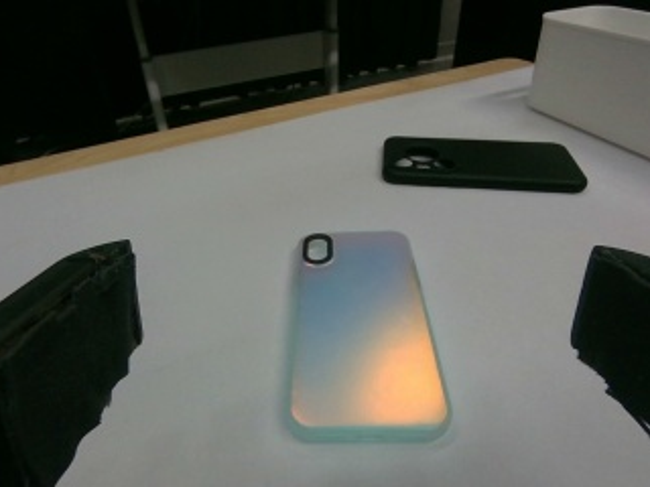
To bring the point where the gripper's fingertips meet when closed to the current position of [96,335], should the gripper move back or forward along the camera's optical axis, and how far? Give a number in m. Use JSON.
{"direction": "back", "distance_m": 0.039}

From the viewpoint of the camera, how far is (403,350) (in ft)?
0.765

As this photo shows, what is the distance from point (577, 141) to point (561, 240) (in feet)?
0.585

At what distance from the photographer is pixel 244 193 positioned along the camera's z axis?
36.3cm

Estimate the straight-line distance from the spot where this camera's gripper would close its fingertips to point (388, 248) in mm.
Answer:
191

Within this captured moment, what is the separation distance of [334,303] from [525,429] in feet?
0.380

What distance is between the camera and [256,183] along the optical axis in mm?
377

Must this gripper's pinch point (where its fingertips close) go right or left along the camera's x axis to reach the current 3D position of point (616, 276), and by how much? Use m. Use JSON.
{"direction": "right", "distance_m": 0.045}

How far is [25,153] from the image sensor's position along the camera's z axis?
1.746m

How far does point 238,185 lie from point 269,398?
0.208m

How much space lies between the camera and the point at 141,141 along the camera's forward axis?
493 mm

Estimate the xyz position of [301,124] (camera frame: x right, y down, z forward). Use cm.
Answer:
(-2.6, -12.8, 47.5)

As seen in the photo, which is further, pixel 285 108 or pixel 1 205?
pixel 285 108

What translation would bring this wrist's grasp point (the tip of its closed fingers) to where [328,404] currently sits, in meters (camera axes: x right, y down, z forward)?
(-0.006, 0.069, 0.095)

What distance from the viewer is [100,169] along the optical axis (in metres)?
0.402

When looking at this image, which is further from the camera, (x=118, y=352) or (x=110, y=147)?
(x=110, y=147)

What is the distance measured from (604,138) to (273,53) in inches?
61.95

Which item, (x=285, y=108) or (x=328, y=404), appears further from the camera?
(x=285, y=108)

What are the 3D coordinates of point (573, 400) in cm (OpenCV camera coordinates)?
(11.8, 7.5, 21.1)

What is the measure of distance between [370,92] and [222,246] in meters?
0.391

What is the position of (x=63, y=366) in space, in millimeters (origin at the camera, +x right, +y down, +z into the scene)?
(-40, 19, 66)

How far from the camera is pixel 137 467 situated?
186 mm

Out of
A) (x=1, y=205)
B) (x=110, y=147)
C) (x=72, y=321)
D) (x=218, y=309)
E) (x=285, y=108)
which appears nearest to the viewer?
(x=72, y=321)

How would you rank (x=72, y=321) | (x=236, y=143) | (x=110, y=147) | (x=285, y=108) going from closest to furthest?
(x=72, y=321) < (x=236, y=143) < (x=110, y=147) < (x=285, y=108)

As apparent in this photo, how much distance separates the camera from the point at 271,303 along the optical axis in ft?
0.864

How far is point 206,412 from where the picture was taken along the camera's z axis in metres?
0.207

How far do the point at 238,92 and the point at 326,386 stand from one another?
7.120ft
